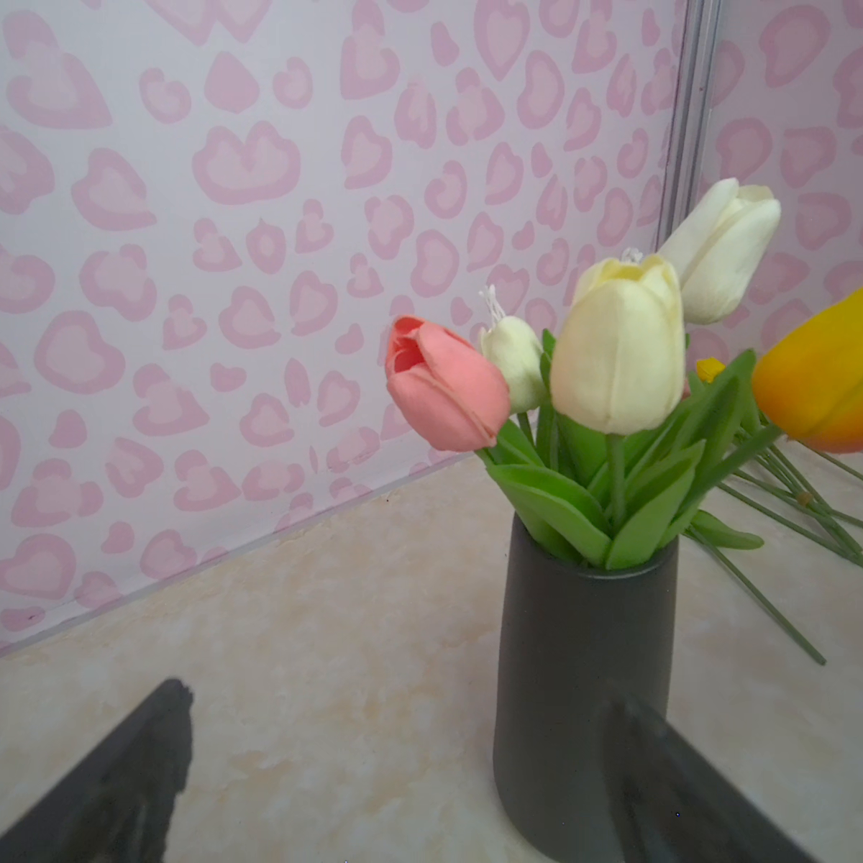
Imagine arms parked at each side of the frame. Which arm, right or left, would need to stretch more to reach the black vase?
Left.

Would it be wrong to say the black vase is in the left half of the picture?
Yes.

